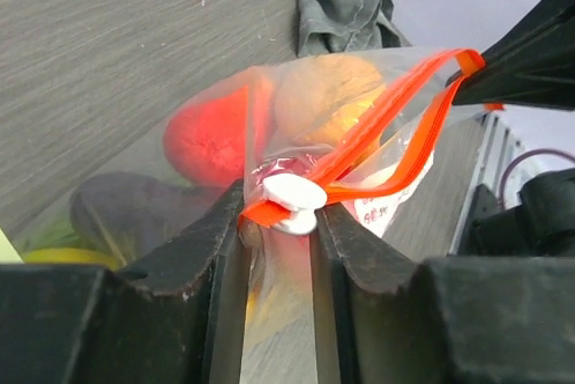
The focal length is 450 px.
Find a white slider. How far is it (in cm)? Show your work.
Location: (299, 194)
Endpoints: (281, 230), (299, 176)
Size in pixels = √((299 - 281)² + (230 - 176)²) = 57 px
Actual size ≈ 1.6 cm
Depth = focal length · actual size / size in pixels = 450 · 1.6 / 57 = 12.6 cm
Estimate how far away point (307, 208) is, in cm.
12.7
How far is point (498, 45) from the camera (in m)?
0.258
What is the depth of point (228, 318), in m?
0.094
